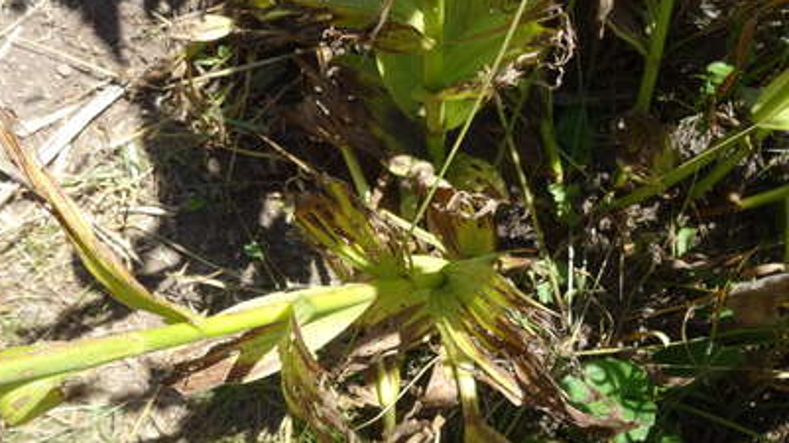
the green plant stem seen at 677,174 grasp width (millimeters) ... 8
farther from camera (the small twig seen at 44,158 vs the broad green leaf seen at 262,345) ... small twig
the curled dry leaf seen at 77,223 range from camera (millimeters) ... 457
